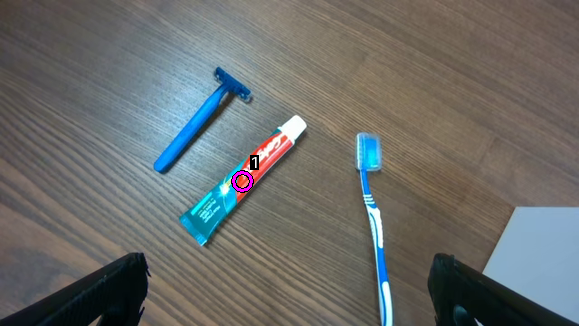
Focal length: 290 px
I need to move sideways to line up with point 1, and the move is 0.042 metres to the left.
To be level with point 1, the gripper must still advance 0.157 metres.
